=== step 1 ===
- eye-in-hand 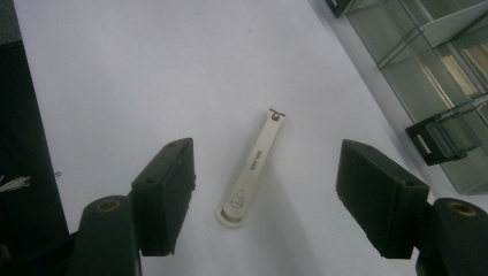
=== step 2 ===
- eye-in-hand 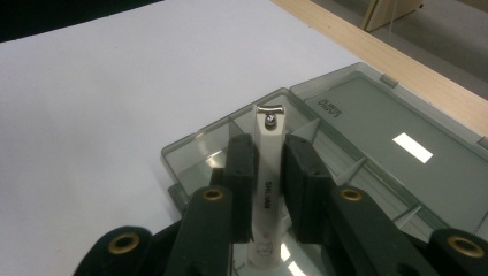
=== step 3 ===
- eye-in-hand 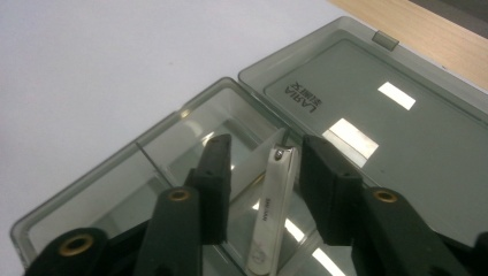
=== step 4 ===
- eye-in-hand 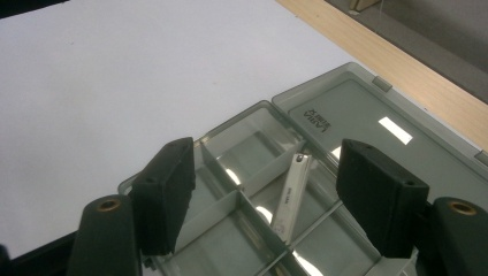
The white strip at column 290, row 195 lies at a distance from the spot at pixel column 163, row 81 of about 18.2 cm.
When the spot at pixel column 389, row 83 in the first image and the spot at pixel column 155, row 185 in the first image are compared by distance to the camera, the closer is the spot at pixel column 155, row 185 in the first image.
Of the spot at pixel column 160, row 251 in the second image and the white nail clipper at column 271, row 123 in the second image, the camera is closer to the spot at pixel column 160, row 251 in the second image.
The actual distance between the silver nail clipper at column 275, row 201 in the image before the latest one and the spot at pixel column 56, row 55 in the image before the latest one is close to 22.8 cm.
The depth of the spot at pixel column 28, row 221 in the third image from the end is 20.0 cm.
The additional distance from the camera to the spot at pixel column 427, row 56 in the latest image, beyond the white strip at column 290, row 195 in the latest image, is 118.9 cm.
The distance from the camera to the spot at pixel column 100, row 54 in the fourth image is 28.6 cm.
